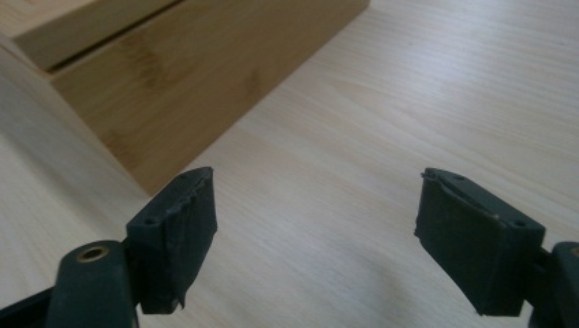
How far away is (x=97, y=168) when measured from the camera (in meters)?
0.16

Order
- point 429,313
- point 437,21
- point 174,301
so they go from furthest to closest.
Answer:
point 437,21, point 429,313, point 174,301

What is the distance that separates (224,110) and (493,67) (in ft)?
0.58

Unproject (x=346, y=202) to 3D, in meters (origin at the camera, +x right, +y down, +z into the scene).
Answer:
(0.028, 0.019, 0.144)

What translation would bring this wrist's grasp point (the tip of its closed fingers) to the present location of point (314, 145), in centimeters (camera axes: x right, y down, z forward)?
(0.5, -1.7, 5.3)

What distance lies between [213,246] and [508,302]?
10.8 centimetres

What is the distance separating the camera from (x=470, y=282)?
0.07 metres

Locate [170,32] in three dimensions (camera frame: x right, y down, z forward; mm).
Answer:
(-47, -52, 116)

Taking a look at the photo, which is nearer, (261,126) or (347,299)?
(347,299)

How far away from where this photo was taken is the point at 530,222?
0.207 feet

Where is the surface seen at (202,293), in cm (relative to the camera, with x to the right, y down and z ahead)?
(-3.6, 5.4, 12.4)

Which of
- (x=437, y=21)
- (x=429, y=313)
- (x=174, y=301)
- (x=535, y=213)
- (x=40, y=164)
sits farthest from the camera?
(x=437, y=21)

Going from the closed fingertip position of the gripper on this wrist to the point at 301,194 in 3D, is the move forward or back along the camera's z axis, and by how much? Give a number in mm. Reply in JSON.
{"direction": "forward", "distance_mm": 36}

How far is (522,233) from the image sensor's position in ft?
0.20

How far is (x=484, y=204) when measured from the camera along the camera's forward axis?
0.07 meters

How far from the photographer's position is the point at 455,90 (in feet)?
0.61

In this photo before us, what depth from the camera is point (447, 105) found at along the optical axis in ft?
0.58

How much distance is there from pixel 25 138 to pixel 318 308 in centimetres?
20.0

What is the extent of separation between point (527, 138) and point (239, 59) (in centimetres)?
16.1

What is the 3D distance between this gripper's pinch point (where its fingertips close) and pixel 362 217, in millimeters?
42

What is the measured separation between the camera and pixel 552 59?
0.648 ft

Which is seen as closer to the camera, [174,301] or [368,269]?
[174,301]

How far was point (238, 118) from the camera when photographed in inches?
7.00

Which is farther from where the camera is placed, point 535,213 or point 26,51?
point 535,213

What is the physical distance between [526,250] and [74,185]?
0.630ft

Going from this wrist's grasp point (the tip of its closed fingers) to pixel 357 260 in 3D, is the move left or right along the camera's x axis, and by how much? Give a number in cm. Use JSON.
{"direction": "right", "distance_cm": 2.1}

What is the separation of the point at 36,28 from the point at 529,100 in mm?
235
